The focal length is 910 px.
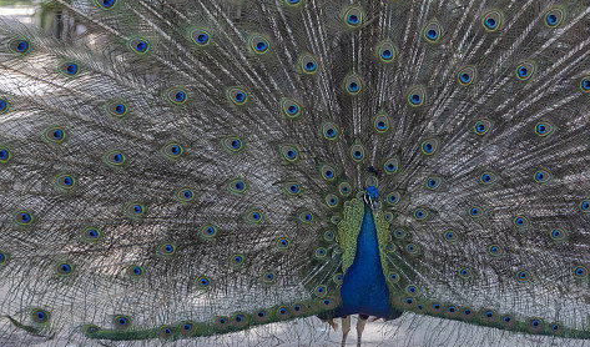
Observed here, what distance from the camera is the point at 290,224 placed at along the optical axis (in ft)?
14.3

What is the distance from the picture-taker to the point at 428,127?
4330 mm

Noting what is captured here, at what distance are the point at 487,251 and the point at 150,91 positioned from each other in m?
1.75

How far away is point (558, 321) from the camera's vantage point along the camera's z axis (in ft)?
13.7

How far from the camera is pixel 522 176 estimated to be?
4261 mm

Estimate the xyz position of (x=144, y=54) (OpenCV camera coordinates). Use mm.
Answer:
(-690, -548, 4217)

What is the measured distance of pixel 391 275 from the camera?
4.33 metres

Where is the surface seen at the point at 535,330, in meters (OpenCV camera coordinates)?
(1.12, 0.73, 4.19)

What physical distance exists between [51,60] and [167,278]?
1.14 meters

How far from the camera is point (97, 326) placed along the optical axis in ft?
13.7

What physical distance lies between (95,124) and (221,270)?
889 millimetres

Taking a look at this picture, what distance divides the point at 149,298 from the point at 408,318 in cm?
207

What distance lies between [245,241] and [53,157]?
95 centimetres

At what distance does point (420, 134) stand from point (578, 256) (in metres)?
0.94

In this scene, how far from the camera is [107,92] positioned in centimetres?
426

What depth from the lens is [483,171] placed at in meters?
4.27

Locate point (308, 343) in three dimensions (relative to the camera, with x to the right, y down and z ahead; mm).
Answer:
(83, 990, 5352)

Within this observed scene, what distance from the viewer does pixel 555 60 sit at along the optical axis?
13.8 feet
